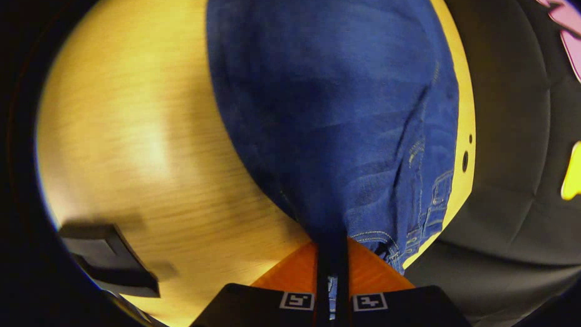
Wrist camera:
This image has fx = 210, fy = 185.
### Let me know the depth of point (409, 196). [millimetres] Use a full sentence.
Point (409, 196) sits 157 millimetres from the camera.

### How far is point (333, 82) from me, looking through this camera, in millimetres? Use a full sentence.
From the viewpoint of this photo, point (333, 82) is 111 millimetres away.

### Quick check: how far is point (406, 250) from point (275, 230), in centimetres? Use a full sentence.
Point (275, 230) lies at a distance from point (406, 250) of about 14.6 centimetres.

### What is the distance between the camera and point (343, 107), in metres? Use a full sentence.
Point (343, 107) appears at a camera distance of 0.116 metres.

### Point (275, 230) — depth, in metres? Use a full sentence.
Looking through the camera, point (275, 230) is about 0.125 metres away.

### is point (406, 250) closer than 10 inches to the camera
Yes.

